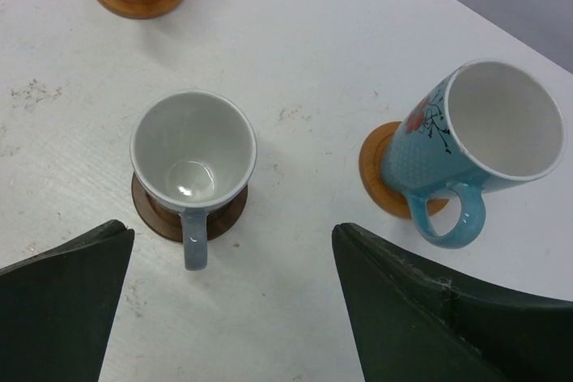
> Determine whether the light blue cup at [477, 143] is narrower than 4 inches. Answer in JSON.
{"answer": true}
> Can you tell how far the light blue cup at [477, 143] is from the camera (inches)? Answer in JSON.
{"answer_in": 9.9}
